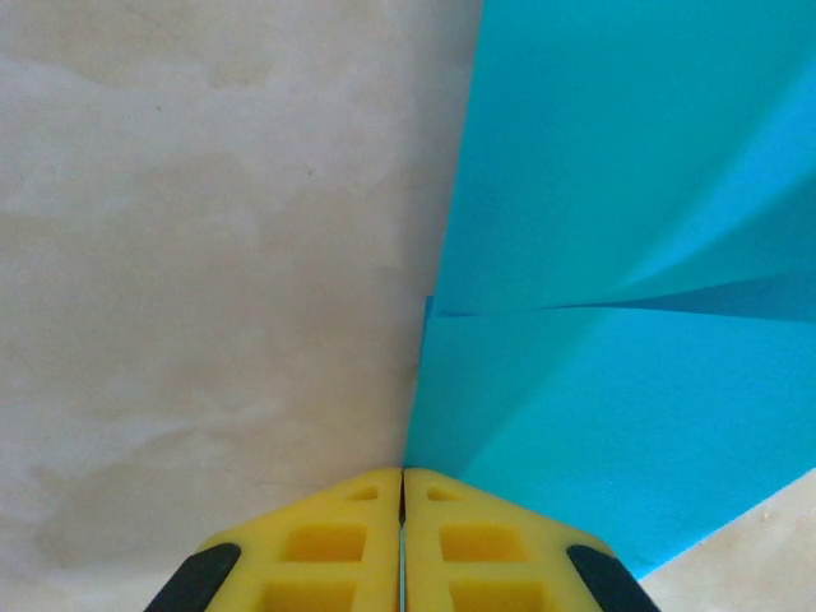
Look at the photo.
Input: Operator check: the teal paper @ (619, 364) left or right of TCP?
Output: The teal paper @ (619, 364)? right.
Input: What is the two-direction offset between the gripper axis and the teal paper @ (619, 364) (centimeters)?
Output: You'd move 4 cm to the right and 2 cm up.
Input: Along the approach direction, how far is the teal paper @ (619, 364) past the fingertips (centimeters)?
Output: About 1 cm.
